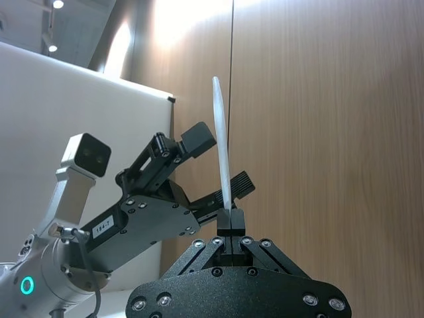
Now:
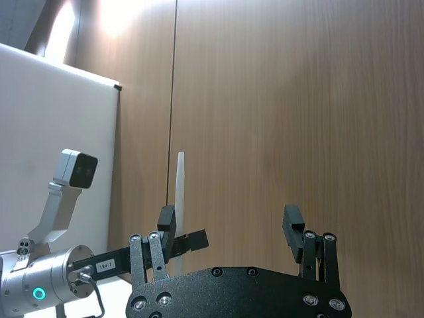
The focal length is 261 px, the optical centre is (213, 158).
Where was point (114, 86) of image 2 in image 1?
[168, 98]
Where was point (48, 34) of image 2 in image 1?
[107, 54]
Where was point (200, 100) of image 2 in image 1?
[262, 109]
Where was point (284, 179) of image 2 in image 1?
[377, 204]
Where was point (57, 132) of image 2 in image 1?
[114, 145]
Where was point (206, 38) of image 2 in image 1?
[268, 41]
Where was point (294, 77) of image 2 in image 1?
[388, 77]
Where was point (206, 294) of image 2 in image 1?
on the gripper
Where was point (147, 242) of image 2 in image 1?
on the gripper
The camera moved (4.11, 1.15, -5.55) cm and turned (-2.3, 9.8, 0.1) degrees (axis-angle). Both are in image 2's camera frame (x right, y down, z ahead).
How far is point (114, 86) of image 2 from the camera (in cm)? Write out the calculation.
Match in image 1: (168, 98)
Lens distortion: small
Without the rotation = (168, 98) rotated by (2.3, -9.8, -0.1) degrees = (119, 84)
Disparity in x = 119 - 114 = 5 px, too small to triangulate
Depth ≈ 96.4 cm
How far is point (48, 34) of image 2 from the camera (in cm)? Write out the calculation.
Match in image 1: (107, 54)
Lens distortion: small
Without the rotation = (107, 54) rotated by (2.3, -9.8, -0.1) degrees = (48, 32)
Disparity in y = 32 - 34 = -2 px, too small to triangulate
Depth ≈ 225.3 cm
